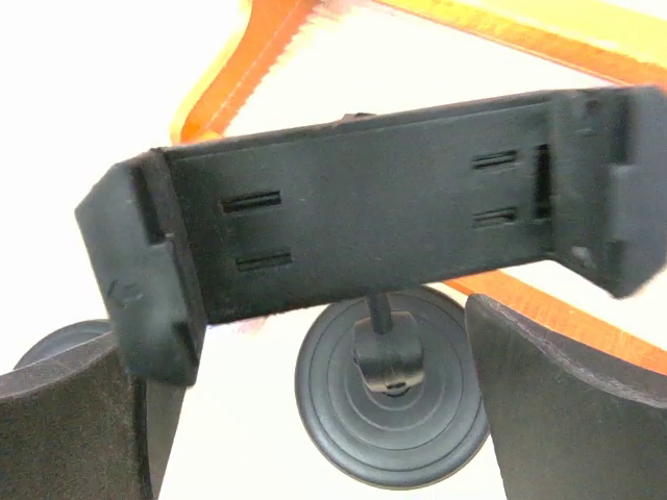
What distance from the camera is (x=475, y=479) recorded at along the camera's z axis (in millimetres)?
234

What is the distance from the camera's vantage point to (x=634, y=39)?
0.129 meters

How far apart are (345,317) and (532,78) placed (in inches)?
8.02

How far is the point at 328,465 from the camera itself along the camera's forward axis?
24.6 cm

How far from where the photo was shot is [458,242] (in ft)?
0.234

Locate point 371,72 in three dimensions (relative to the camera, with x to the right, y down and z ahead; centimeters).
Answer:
(2.7, -12.8, 32.7)

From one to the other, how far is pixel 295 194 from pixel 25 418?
5.2cm

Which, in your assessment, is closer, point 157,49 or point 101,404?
point 101,404

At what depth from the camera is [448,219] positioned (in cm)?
7.0

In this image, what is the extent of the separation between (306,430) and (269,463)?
0.027 m

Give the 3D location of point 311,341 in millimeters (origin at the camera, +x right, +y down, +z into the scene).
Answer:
(-13, 54, 269)

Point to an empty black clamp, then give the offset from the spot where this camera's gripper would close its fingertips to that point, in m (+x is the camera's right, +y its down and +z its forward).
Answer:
[375, 218], offset (0.007, -0.022, -0.081)

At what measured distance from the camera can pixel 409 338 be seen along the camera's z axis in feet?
0.385

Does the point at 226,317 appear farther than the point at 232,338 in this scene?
No

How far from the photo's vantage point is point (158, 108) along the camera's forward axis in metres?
0.346

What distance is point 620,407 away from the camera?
6.9 cm

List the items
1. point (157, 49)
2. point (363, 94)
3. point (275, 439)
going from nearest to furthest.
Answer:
point (275, 439)
point (363, 94)
point (157, 49)

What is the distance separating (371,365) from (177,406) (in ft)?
0.191
